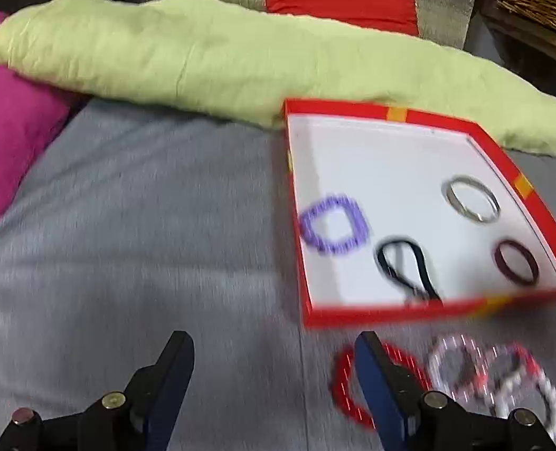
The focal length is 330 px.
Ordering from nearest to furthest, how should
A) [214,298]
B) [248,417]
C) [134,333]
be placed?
[248,417]
[134,333]
[214,298]

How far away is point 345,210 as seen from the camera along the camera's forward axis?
0.267 m

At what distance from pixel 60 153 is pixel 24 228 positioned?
125 mm

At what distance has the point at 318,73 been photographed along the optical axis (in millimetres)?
344

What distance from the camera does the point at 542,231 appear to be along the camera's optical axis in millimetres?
254

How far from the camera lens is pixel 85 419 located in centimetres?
5.9

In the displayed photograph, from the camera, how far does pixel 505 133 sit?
0.376m

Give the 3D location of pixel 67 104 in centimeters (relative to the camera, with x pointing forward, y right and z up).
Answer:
(35.1, -28.2, 17.2)

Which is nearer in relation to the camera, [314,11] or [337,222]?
[337,222]

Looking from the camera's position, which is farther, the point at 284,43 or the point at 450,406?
the point at 284,43

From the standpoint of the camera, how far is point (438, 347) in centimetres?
18.3

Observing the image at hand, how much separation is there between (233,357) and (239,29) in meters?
0.391

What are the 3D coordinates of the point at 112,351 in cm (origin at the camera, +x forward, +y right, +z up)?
(17.4, -10.4, -7.7)

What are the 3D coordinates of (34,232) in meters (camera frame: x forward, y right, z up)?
(0.232, -0.220, -0.001)

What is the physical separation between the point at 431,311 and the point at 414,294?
0.025 m

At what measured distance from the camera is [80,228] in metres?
0.241

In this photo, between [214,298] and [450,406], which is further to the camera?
[214,298]

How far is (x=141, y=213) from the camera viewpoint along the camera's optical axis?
10.14 inches

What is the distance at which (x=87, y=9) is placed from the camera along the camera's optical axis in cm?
28.4

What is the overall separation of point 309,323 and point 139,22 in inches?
14.75

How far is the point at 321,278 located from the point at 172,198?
0.481ft

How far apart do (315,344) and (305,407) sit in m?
0.041

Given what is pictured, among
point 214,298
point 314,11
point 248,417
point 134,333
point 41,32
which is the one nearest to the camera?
point 248,417
